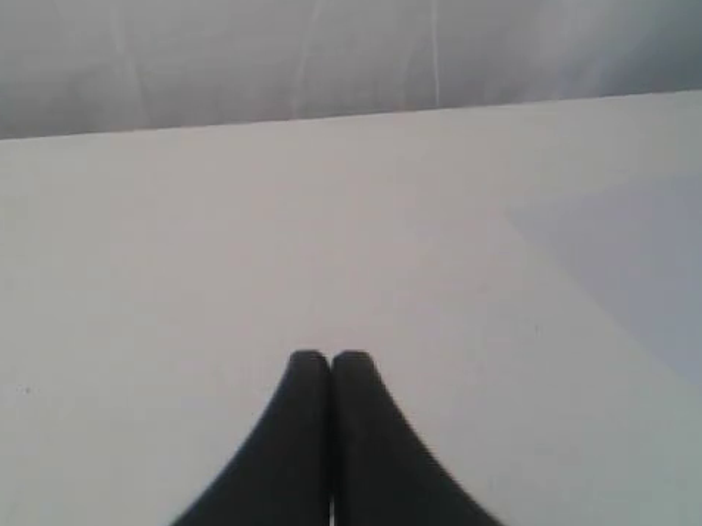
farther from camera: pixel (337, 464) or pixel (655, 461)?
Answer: pixel (655, 461)
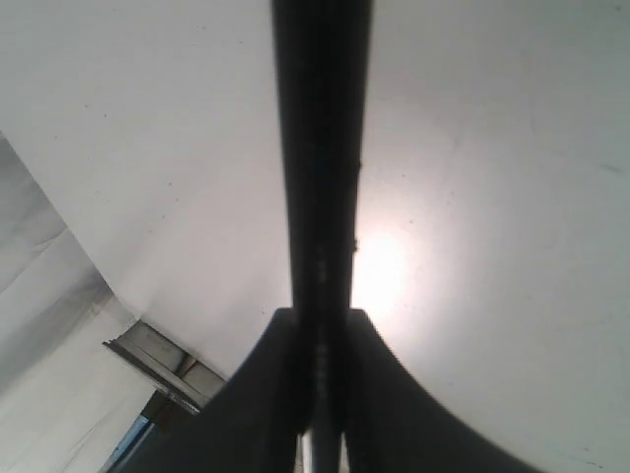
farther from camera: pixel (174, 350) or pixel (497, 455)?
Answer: pixel (174, 350)
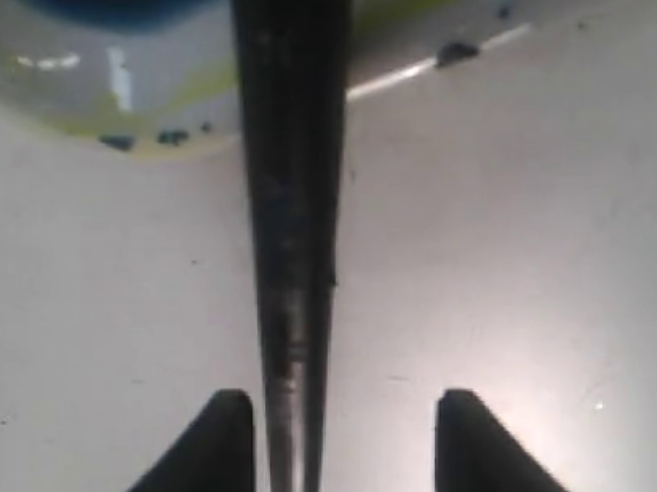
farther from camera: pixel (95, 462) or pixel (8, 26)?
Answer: pixel (95, 462)
